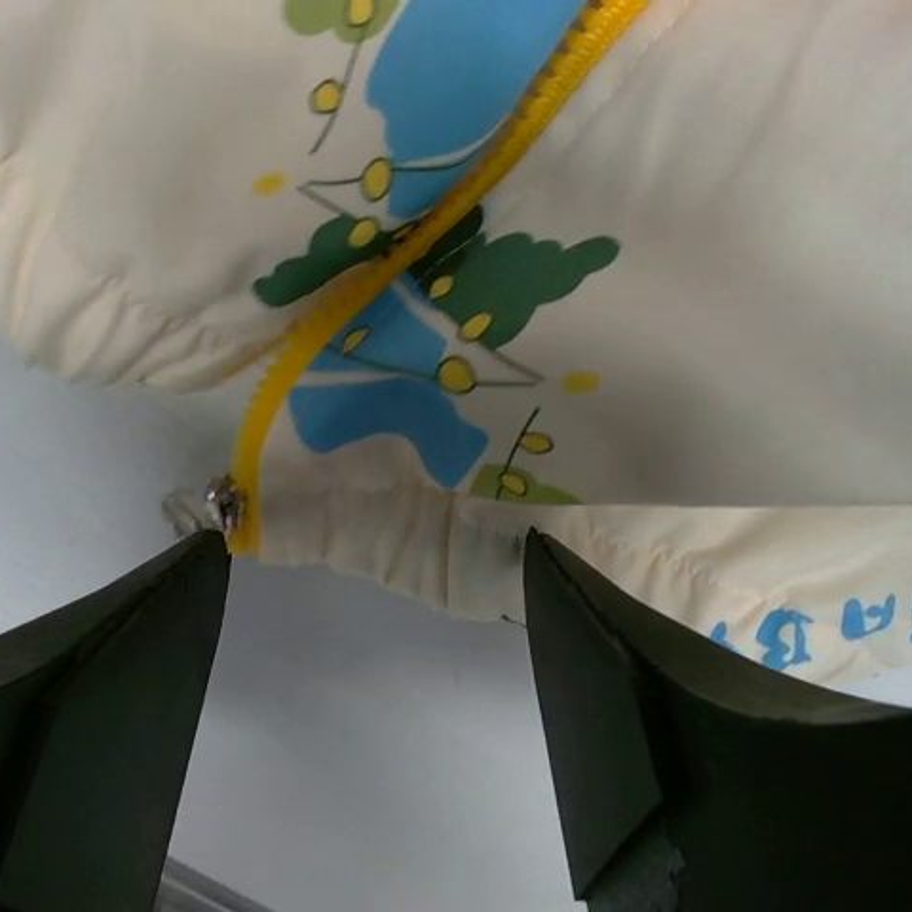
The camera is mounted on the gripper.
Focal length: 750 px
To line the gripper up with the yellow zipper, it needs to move 0.03 m to the right.
